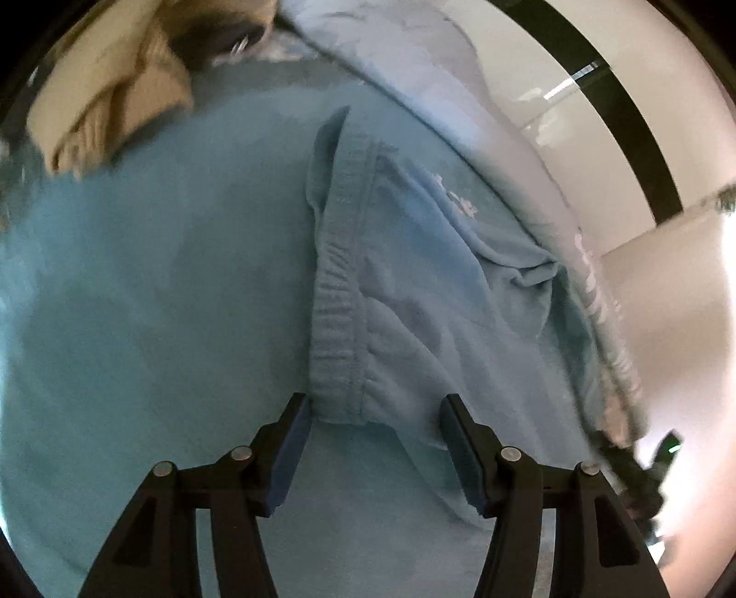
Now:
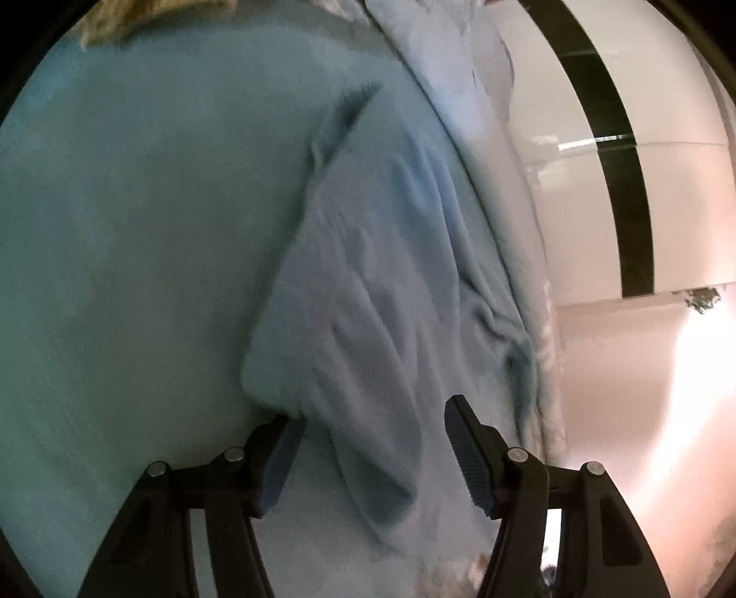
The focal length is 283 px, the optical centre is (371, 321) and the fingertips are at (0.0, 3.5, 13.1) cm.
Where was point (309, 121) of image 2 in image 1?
[300, 172]
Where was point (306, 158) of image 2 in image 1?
[307, 207]
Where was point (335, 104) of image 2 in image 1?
[314, 147]
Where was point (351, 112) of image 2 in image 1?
[330, 148]
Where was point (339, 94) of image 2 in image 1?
[316, 136]
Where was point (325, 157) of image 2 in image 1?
[320, 203]
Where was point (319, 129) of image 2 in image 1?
[308, 177]
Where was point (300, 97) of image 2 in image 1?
[283, 154]
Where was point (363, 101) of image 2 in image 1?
[337, 133]
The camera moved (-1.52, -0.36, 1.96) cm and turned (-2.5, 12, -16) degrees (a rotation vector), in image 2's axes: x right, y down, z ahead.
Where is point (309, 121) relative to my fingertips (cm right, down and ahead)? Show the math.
In image 1: (300, 172)
Lens distortion: too large to triangulate
Depth by eye: about 14.3 cm
Right of the camera: about -3.9 cm
Down from the camera: about -12.6 cm
From the fingertips = (right, down, depth) - fingertips = (-3.9, -12.6, 14.3) - (0.0, 3.5, 13.1) = (-3.9, -16.1, 1.2) cm
Between the fingers? no
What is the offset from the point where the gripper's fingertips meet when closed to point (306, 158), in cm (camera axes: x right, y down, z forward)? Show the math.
In image 1: (307, 207)
Lens distortion: too large to triangulate
Depth by eye: about 13.9 cm
Right of the camera: about -3.7 cm
Down from the camera: about -9.3 cm
From the fingertips = (right, down, depth) - fingertips = (-3.7, -9.3, 13.9) - (0.0, 3.5, 13.1) = (-3.7, -12.8, 0.8) cm
Between the fingers? no
